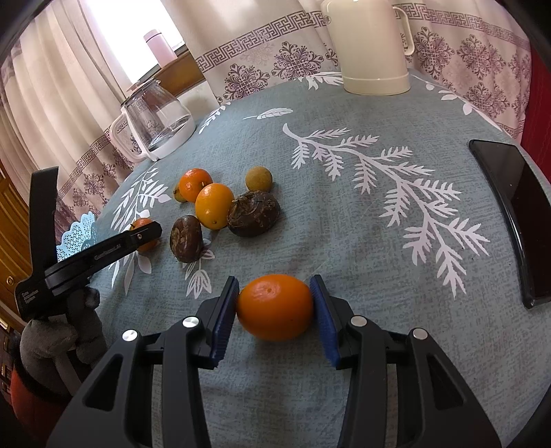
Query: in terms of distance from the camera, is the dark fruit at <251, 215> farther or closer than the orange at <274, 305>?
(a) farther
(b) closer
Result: (a)
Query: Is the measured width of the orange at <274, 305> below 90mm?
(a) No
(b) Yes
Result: (b)
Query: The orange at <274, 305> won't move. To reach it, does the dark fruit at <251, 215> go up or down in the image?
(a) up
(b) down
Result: (b)
